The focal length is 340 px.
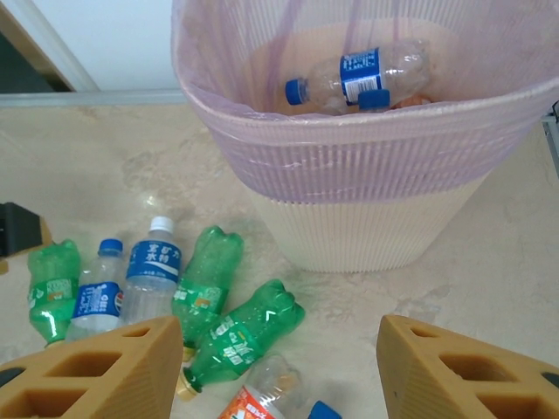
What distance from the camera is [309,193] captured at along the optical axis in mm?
245

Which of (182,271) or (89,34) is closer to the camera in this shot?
(182,271)

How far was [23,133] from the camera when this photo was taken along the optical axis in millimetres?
675

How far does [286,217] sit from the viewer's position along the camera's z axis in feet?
0.986

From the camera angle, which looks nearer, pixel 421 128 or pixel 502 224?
pixel 421 128

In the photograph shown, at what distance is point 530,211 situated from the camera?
0.440 m

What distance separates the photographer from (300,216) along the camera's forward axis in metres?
0.288

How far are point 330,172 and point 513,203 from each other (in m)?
0.364

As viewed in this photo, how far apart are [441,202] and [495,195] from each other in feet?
0.831

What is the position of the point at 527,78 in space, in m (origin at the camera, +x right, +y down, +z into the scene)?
(0.173, -0.089, 0.236)

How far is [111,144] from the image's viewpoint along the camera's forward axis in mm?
621

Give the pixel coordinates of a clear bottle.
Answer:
(367, 74)

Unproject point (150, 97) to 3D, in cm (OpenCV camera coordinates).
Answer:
(-24.7, -21.5, 66.8)

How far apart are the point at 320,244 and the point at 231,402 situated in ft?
0.599

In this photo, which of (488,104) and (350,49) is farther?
(350,49)

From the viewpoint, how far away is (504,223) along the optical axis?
0.438 meters

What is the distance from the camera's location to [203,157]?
1.874 ft

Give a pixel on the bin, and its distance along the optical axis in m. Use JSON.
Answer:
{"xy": [367, 218], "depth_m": 0.285}
